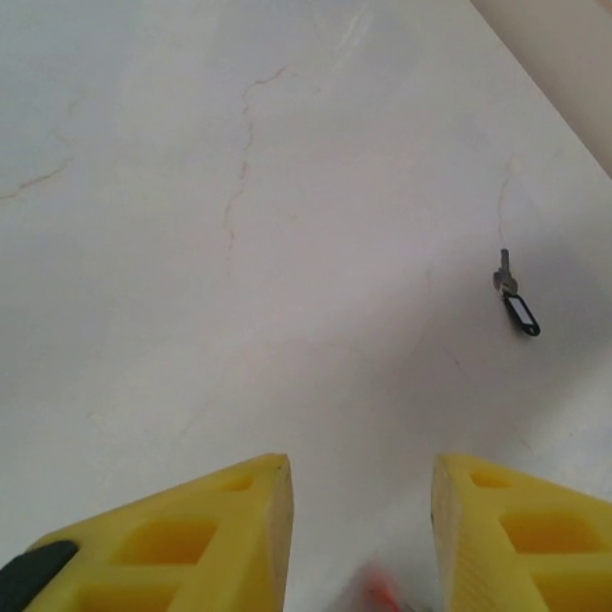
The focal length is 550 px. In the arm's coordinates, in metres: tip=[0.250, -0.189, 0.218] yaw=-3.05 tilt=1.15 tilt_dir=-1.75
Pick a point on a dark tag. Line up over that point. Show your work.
Dark tag: at (516, 306)
Going straight down, the gripper lands at: (128, 597)
Gap right in the image ≈ 0.268 m
Gap up in the image ≈ 0.229 m
Image right, in the arm's axes = (cos(yaw), sin(yaw)) = (cos(-3.05), sin(-3.05)) = (-0.996, -0.091)
Image up, in the arm's axes = (-sin(yaw), cos(yaw)) = (0.091, -0.996)
Move = gap right × image right + gap up × image up = 0.268 × (-0.996, -0.091) + 0.229 × (0.091, -0.996) = (-0.246, -0.252) m
Target = tip + move = (0.250, -0.189) + (-0.246, -0.252) = (0.004, -0.441) m
Length of the move = √((-0.246)² + (-0.252)²) = 0.352 m
Already lined up (within 0.02 m)? 0.352 ≥ 0.02, so no
